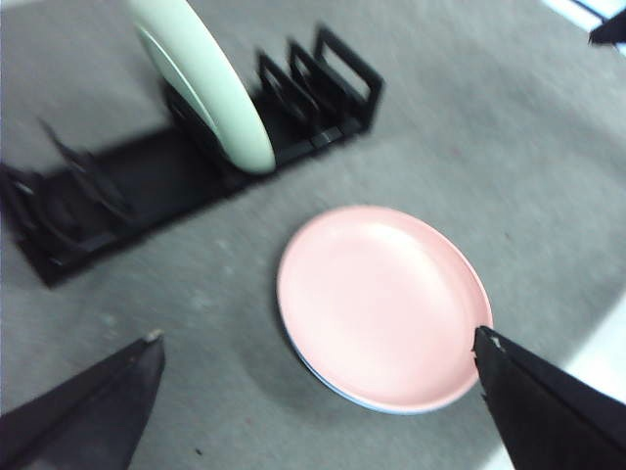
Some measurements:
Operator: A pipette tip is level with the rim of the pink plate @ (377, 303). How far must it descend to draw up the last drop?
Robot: Around 0.02 m.
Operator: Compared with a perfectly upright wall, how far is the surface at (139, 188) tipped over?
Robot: Around 89 degrees.
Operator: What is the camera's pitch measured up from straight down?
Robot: Around 35 degrees.
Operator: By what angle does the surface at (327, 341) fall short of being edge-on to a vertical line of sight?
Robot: Around 86 degrees.
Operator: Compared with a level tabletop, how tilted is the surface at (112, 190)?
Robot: Around 47 degrees.
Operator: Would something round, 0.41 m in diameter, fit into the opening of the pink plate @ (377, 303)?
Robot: Nope.
